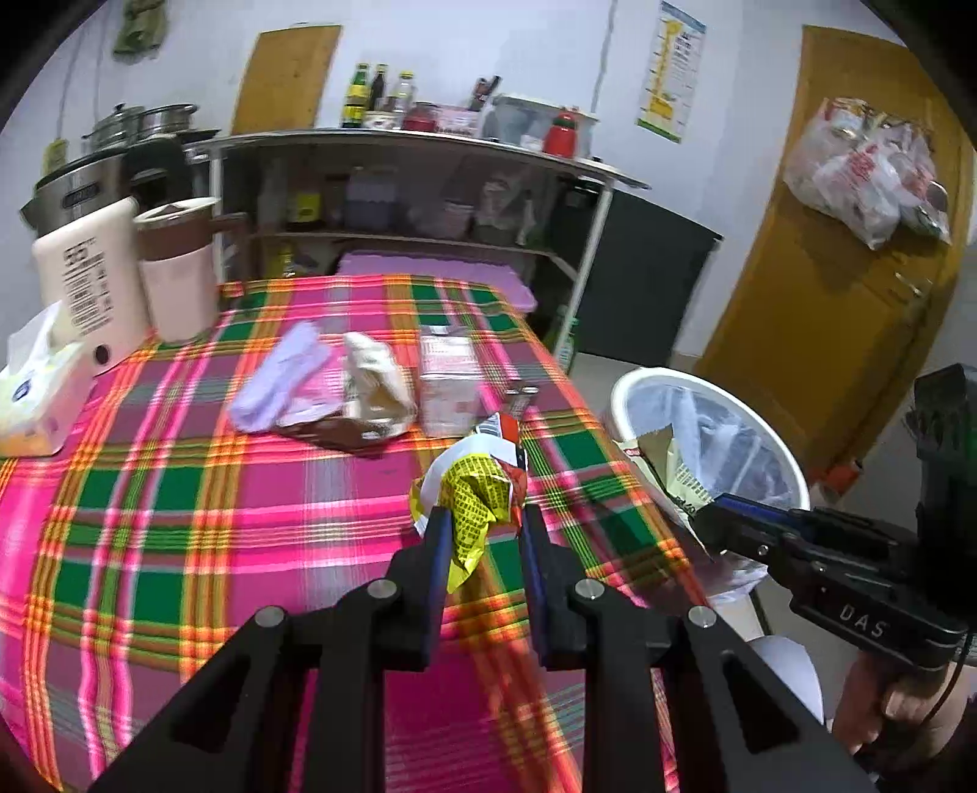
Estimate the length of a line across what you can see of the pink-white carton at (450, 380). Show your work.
True span ~ 3.9 cm
Edge pixels: (419, 380), (483, 380)
Span in the image = 483 - 419 = 64 px
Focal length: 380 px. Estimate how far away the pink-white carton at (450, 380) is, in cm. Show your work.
Distance = focal length * true span / span in the image = 380 * 3.9 / 64 = 23.2 cm
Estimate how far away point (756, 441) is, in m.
0.360
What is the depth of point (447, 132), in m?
0.914
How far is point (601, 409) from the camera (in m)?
1.215
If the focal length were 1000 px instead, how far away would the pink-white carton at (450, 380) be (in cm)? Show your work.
Distance = focal length * true span / span in the image = 1000 * 3.9 / 64 = 60.9 cm
